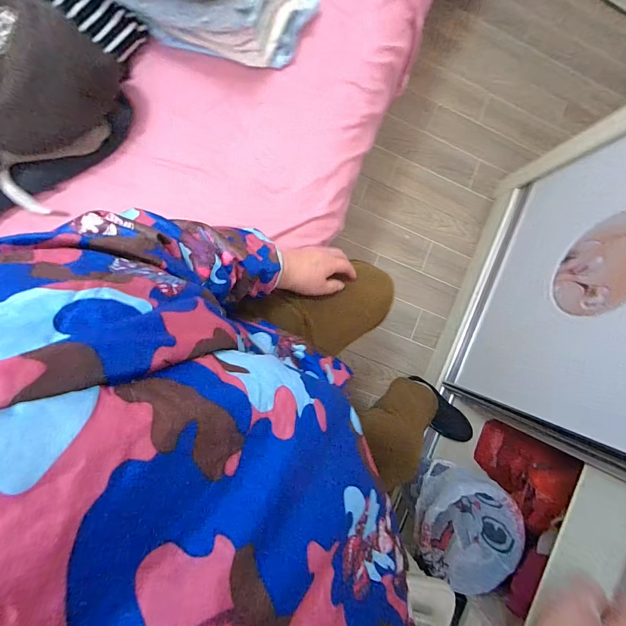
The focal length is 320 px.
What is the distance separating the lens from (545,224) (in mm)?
962

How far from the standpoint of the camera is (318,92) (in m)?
0.579

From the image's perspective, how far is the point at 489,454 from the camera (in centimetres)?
106.6

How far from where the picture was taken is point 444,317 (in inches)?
48.64

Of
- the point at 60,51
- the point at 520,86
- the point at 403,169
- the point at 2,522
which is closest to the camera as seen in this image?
the point at 2,522

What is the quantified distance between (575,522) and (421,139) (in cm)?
127.1

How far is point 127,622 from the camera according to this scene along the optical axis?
84mm

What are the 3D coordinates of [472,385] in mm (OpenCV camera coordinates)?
(506, 230, 1021)

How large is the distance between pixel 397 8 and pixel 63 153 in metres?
0.651

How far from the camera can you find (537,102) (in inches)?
55.82

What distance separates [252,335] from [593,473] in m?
0.753

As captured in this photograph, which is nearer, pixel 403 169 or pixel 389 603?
pixel 389 603

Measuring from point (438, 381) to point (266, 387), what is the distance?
3.653ft

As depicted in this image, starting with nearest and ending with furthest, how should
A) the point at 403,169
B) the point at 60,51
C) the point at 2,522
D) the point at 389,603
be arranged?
the point at 2,522, the point at 389,603, the point at 60,51, the point at 403,169

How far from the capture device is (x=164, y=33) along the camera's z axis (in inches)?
20.41

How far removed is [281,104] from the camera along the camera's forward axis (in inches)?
22.30

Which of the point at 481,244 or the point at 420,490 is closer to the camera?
the point at 420,490

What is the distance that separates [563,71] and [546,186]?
31.99 inches

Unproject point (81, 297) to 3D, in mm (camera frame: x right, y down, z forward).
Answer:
(-100, -7, 139)

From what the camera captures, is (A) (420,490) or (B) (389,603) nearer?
(B) (389,603)

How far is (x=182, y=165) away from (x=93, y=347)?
553 mm

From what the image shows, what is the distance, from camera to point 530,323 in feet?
2.806

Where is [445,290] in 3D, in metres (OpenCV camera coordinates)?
(0.508, -0.088, 1.240)
